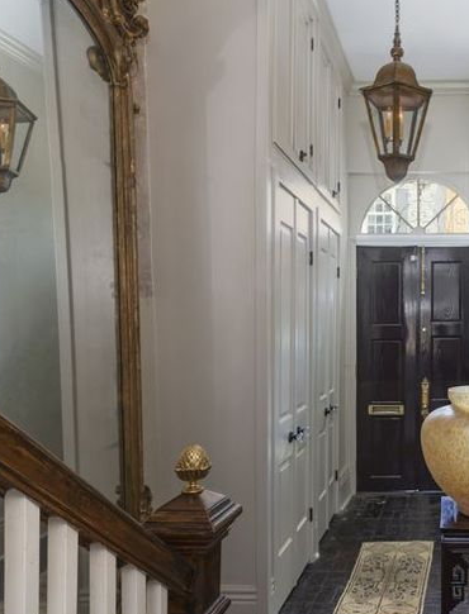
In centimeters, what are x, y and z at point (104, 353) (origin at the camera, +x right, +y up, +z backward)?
(-50, -18, -287)

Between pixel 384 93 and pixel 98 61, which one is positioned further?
pixel 384 93

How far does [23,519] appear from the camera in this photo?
104 centimetres

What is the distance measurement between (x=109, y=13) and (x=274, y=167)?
1018 millimetres

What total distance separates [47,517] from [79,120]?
189cm

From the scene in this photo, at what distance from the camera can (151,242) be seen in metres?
3.45

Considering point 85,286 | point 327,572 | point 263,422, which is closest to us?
point 85,286

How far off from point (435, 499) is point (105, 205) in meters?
4.44

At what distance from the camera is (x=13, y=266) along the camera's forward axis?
225cm

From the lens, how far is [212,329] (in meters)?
3.40

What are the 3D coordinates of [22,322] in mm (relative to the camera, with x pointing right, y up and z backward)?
(-658, -47, -2310)

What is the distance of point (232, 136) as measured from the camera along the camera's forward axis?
3.39 meters

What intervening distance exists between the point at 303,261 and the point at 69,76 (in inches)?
82.9

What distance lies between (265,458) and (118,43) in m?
1.89

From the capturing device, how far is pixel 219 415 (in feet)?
11.1

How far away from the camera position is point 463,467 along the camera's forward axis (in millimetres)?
1851

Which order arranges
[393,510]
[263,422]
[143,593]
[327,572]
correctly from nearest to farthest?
[143,593], [263,422], [327,572], [393,510]

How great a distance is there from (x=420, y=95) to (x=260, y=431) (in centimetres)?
189

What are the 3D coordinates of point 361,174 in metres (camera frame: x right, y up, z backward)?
(1.12, 1.17, -6.50)

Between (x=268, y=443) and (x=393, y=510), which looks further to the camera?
(x=393, y=510)

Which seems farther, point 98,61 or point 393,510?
point 393,510

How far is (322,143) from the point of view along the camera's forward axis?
199 inches

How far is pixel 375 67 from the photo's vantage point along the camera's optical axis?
19.7 feet
